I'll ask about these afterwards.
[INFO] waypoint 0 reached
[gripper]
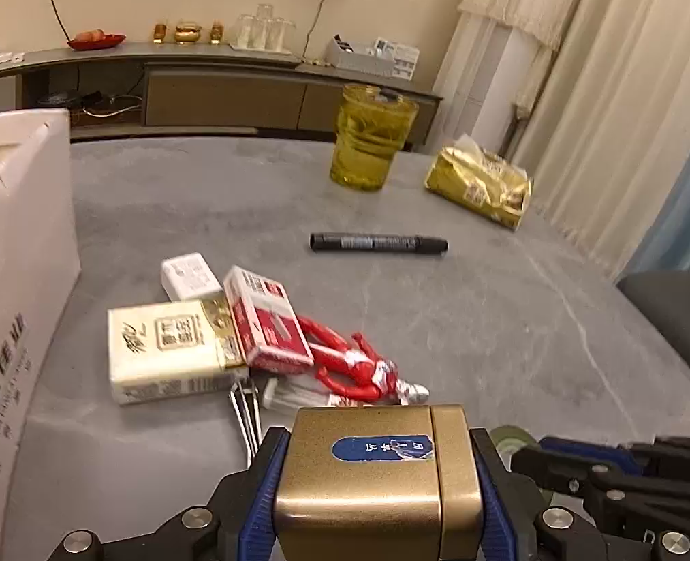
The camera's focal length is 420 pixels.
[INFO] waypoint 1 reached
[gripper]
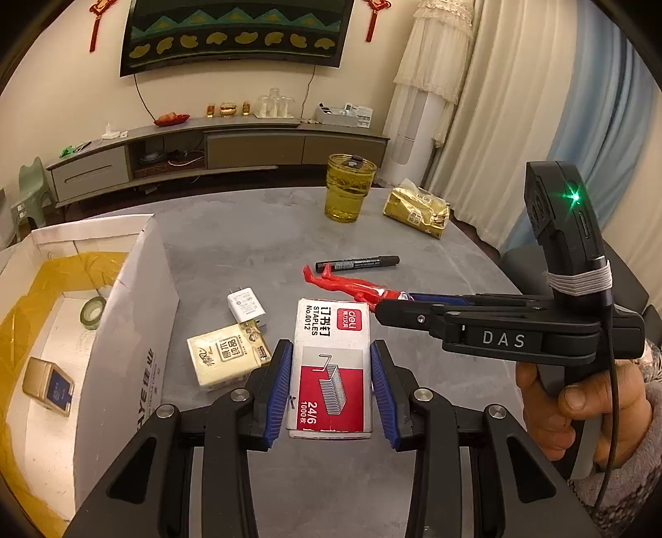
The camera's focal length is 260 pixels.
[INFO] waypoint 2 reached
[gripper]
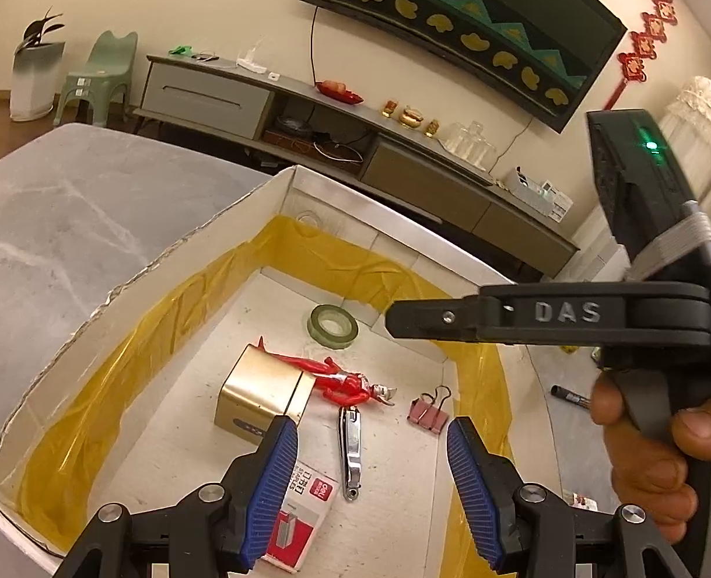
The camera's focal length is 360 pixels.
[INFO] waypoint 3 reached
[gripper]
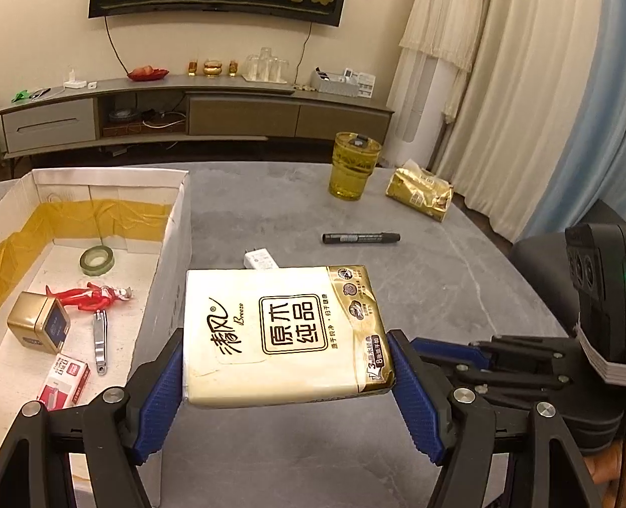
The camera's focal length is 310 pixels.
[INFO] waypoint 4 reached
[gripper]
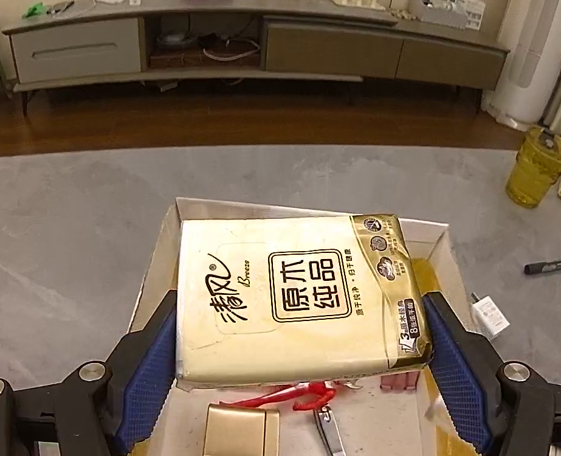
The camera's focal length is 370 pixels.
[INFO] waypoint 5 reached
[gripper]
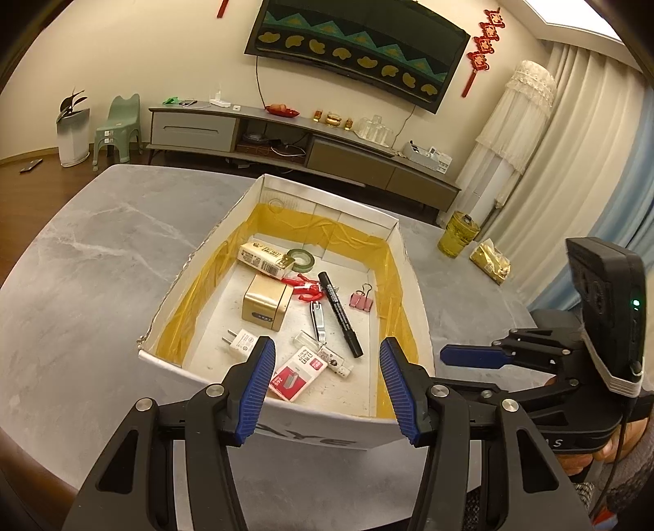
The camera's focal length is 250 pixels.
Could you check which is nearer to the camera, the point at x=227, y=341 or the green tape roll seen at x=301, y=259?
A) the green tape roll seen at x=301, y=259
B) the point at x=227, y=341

B

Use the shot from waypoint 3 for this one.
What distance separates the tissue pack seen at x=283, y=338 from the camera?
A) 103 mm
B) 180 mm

A

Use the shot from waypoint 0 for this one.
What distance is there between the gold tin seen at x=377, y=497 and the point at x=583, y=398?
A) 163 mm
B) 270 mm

B

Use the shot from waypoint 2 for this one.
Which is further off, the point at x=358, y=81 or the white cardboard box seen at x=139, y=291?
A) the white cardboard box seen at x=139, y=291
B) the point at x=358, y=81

B

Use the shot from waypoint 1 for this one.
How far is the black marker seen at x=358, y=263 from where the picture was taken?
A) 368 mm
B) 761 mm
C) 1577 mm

A

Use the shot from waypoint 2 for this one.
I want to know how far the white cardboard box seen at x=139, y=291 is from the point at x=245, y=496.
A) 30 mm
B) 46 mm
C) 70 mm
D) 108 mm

D

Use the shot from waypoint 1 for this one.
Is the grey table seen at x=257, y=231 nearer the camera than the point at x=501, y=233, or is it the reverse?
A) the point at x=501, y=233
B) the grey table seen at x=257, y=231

B

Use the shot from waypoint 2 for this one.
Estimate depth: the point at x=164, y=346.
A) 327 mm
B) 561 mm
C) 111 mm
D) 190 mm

D

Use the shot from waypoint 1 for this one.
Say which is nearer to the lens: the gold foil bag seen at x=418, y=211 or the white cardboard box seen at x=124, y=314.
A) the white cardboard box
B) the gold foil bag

A

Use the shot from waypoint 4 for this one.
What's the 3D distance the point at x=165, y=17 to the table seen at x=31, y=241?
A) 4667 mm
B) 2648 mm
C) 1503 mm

C

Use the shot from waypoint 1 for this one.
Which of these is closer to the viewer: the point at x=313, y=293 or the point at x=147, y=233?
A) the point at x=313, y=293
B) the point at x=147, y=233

B

